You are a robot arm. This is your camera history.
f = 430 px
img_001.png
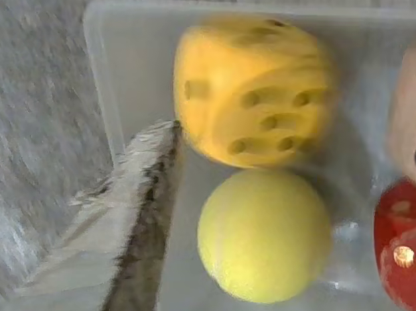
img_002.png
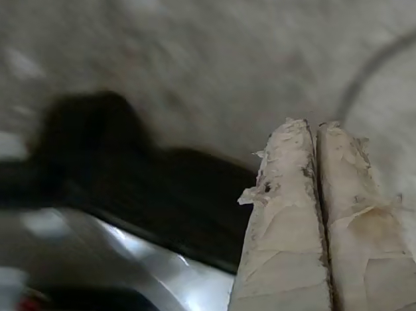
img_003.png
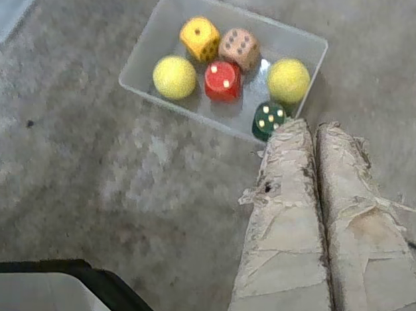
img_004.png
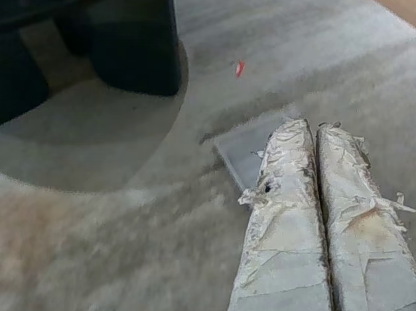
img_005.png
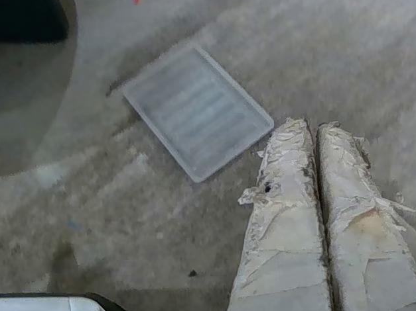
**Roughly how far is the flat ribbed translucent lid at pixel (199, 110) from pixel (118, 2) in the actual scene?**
about 36.6 cm

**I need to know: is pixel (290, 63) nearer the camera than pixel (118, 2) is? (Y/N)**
Y

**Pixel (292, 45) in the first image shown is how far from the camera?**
about 16.5 cm

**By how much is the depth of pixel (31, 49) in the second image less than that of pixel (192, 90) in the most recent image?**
28.3 cm

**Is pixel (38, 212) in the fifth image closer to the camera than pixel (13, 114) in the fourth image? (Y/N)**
Y

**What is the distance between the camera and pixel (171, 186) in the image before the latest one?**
about 93.8 cm

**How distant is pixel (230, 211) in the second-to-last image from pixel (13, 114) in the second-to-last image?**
about 65.8 cm

